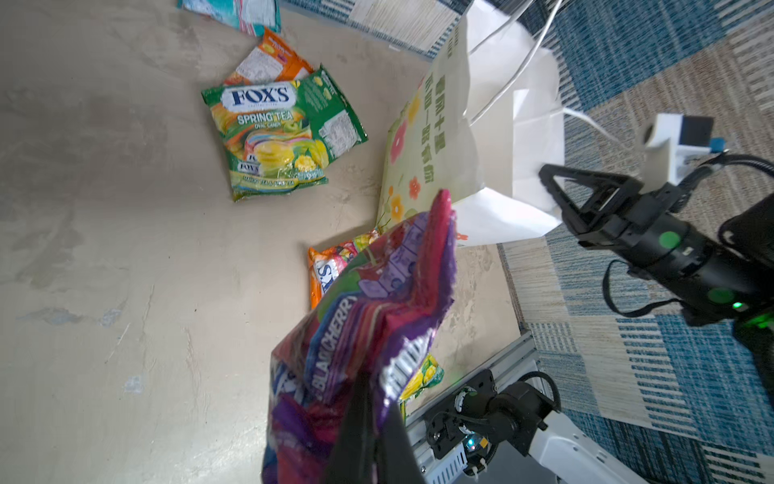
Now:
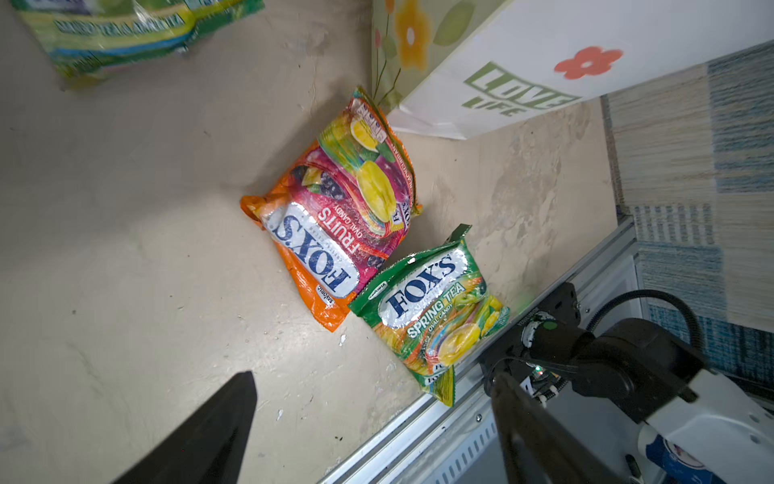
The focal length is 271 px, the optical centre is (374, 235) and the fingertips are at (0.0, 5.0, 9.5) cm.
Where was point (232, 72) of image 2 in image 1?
[302, 205]
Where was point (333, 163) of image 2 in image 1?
[357, 251]
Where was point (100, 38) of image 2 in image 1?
[258, 184]
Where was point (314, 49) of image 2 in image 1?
[342, 200]
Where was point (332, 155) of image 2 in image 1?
[357, 248]
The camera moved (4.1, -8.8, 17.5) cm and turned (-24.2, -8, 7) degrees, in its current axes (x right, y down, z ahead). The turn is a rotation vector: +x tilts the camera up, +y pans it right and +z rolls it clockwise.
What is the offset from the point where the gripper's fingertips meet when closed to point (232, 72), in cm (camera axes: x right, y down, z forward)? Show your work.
Same point in image 1: (302, 205)
Lens distortion: small
With the camera's turn undone = (302, 205) rotated by (24.2, 8, -7) degrees = (323, 87)
Shift in x = 323 − 232 = 91 px
Pixels from centre = 323 − 374 = -51 px
Depth = (focal length × move right − pixels from centre × move ahead) / shift = (271 × 4.1 − (-51) × 17.5) / 91 = (1111.1 − (-892.5)) / 91 = 2003.6 / 91 = 22.0 cm
Right of the camera ≈ -11.5 cm
Down from the camera ≈ -12.3 cm
From the fingertips = (right, down, depth) − fingertips = (-11.5, -12.3, 22.0) − (0.0, 5.0, 9.5) = (-11.5, -17.3, 12.5) cm
Between the fingers? no
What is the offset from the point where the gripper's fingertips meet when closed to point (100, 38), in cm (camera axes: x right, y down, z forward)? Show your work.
Same point in image 1: (258, 184)
Lens distortion: small
With the camera's turn undone = (258, 184) rotated by (24.2, 8, -7) degrees = (271, 69)
Shift in x = 271 − 100 = 171 px
Pixels from centre = 271 − 374 = -103 px
Depth = (focal length × move right − pixels from centre × move ahead) / shift = (271 × 4.1 − (-103) × 17.5) / 171 = (1111.1 − (-1802.5)) / 171 = 2913.6 / 171 = 17.0 cm
Right of the camera ≈ -17.3 cm
Down from the camera ≈ -11.6 cm
From the fingertips = (right, down, depth) − fingertips = (-17.3, -11.6, 17.0) − (0.0, 5.0, 9.5) = (-17.3, -16.6, 7.5) cm
Between the fingers? no
